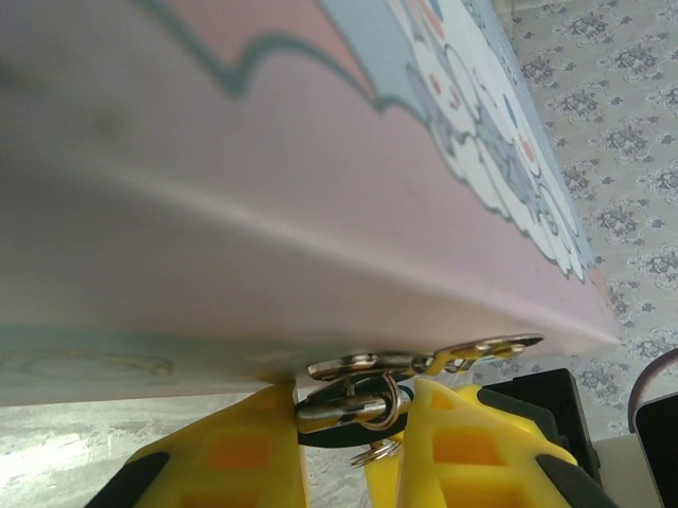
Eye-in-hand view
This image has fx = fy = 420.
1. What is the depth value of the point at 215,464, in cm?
Close to 6.1 cm.
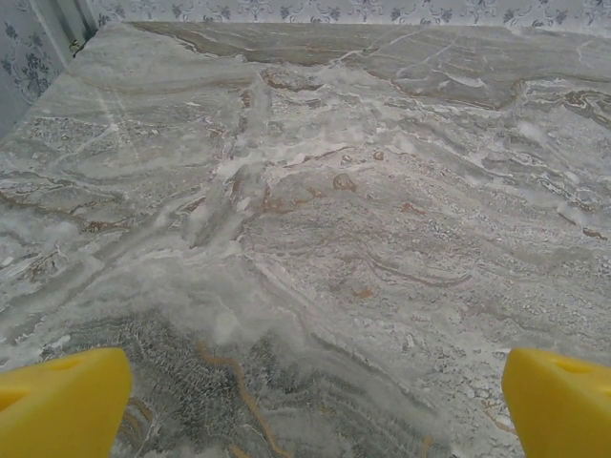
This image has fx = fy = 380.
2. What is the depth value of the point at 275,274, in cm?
Close to 18.8 cm.
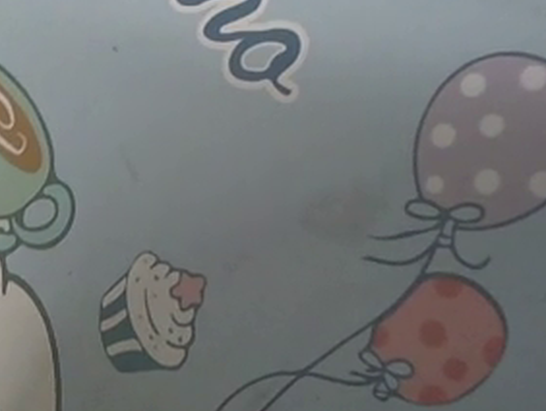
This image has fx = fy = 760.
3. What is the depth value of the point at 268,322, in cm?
Close to 8.6 cm.
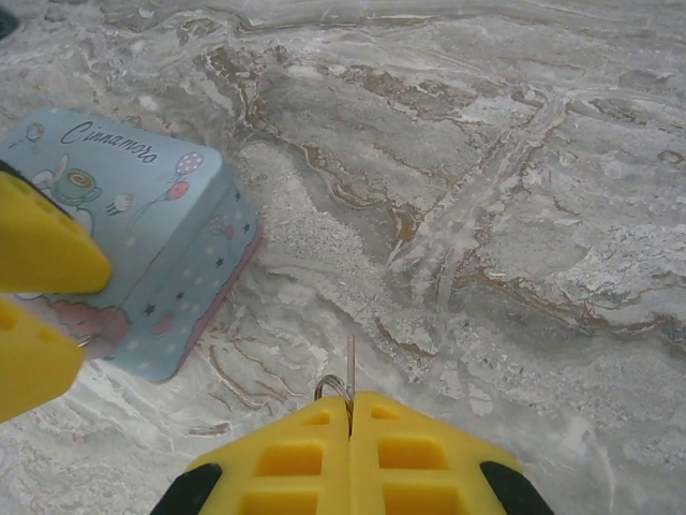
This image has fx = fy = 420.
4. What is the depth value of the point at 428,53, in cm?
Close to 37.0 cm.
